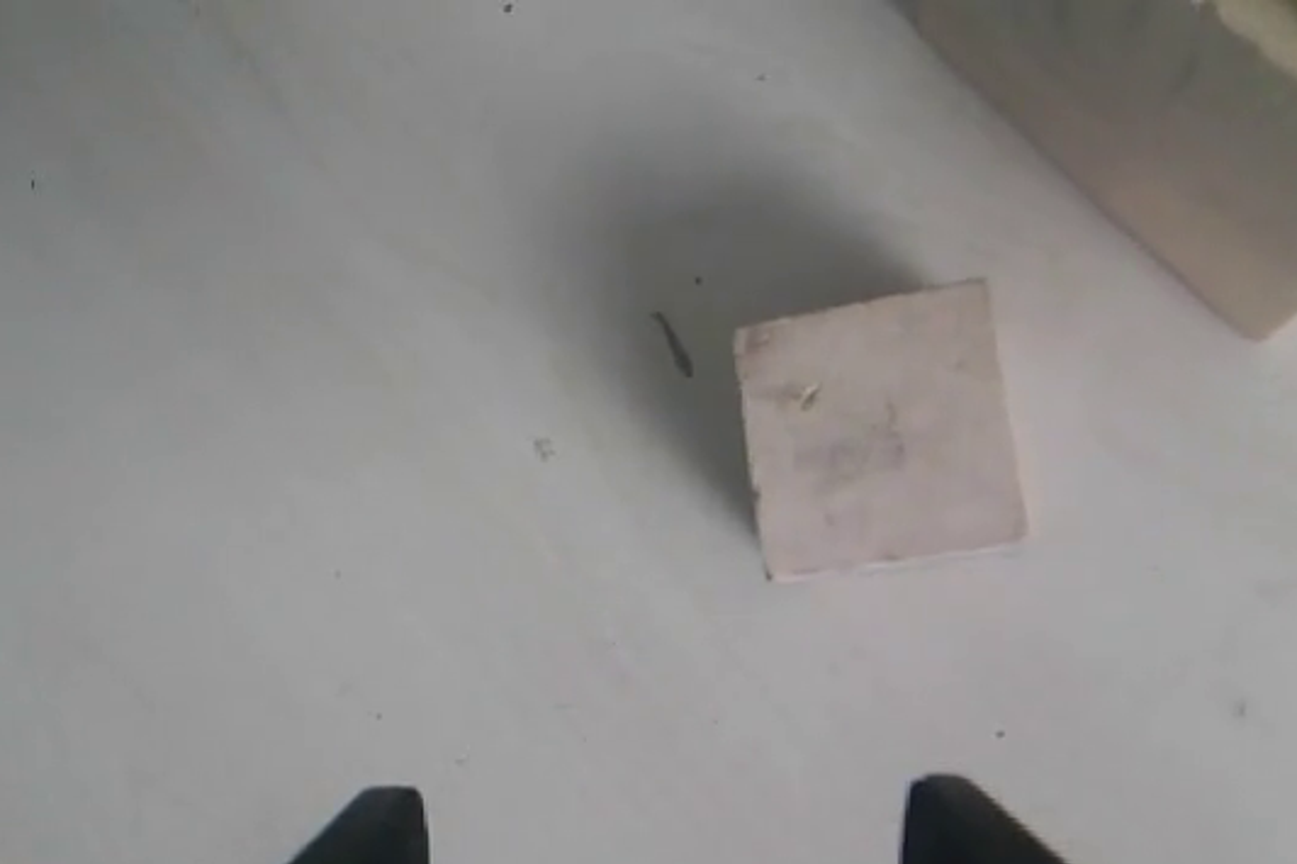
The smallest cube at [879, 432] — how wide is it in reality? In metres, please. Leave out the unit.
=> 0.039
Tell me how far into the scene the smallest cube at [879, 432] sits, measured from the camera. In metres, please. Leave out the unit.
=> 0.179
